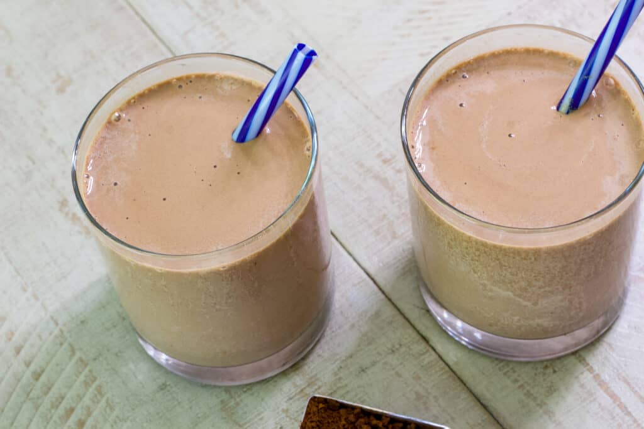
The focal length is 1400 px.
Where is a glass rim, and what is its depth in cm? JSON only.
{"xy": [224, 249], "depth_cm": 44.5}
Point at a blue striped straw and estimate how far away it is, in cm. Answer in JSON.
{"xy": [274, 93], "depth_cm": 46.0}
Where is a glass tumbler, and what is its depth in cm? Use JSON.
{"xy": [229, 282], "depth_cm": 46.1}
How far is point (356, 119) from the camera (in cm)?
56.5
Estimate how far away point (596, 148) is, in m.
0.465
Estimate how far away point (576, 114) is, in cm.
47.4
